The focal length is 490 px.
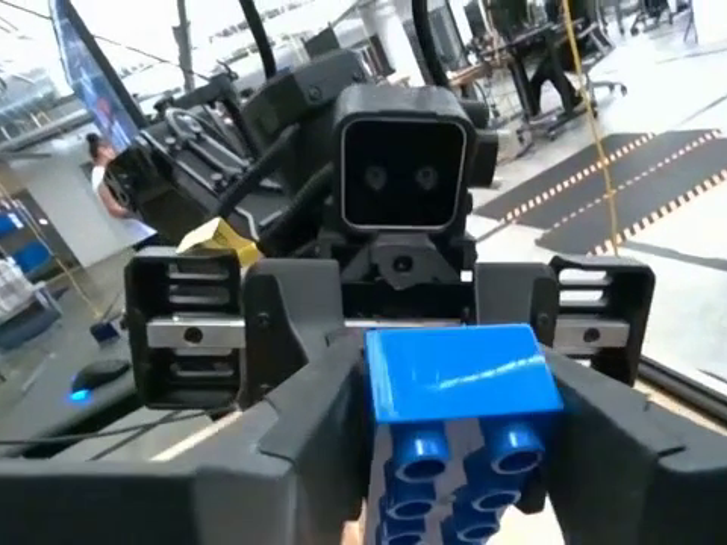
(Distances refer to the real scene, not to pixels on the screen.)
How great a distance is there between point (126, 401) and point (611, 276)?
2.884 feet

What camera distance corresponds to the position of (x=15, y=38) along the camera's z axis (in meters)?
3.913

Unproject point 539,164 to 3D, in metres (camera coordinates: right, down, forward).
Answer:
(1.387, -0.850, 3.780)

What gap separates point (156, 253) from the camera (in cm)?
16.5

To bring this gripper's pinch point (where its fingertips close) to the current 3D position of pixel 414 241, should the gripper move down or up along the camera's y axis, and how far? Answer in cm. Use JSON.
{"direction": "up", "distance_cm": 3.0}

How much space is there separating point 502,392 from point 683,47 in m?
6.065

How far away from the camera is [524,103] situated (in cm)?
411.3

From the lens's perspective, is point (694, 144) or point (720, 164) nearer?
point (720, 164)

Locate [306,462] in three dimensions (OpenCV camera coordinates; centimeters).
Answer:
(-0.8, 2.6, 6.7)

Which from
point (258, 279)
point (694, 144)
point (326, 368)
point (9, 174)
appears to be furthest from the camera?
point (9, 174)

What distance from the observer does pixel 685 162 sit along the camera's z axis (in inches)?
109.36

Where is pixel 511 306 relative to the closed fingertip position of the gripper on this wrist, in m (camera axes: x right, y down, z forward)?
(0.030, -0.008, 0.046)

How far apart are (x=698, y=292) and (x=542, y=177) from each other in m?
1.822

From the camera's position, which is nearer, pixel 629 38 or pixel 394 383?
pixel 394 383

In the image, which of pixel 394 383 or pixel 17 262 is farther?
pixel 17 262

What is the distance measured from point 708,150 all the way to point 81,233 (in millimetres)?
4616

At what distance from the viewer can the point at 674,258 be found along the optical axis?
2079mm

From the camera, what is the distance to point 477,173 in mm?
185

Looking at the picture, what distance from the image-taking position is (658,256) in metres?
2.139

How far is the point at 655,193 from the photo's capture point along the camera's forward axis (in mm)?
2630

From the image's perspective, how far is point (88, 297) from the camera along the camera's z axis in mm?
3998

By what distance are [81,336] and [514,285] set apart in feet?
12.639

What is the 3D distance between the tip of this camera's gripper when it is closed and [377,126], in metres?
0.088

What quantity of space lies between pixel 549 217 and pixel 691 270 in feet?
3.324

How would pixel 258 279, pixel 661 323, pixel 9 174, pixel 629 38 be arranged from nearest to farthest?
1. pixel 258 279
2. pixel 661 323
3. pixel 9 174
4. pixel 629 38

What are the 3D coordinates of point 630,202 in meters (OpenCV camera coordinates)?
(1.490, -0.393, 2.643)

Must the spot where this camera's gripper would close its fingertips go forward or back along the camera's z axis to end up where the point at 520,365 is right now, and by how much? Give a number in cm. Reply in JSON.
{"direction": "back", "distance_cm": 2.3}
